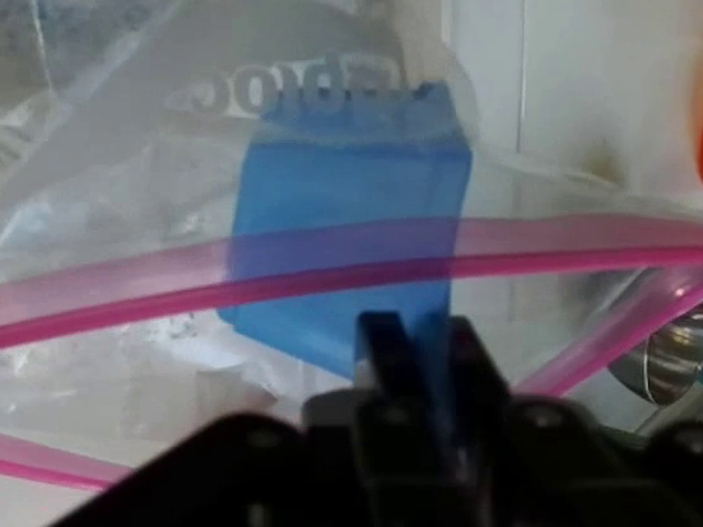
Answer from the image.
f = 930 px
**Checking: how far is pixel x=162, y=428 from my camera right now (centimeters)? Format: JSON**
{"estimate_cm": 37.0}

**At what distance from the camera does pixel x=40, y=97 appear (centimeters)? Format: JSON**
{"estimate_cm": 28.8}

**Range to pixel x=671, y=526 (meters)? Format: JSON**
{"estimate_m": 0.101}

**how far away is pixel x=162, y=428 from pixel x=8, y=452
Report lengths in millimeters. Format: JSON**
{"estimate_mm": 67}

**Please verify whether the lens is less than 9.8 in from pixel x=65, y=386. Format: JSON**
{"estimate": false}

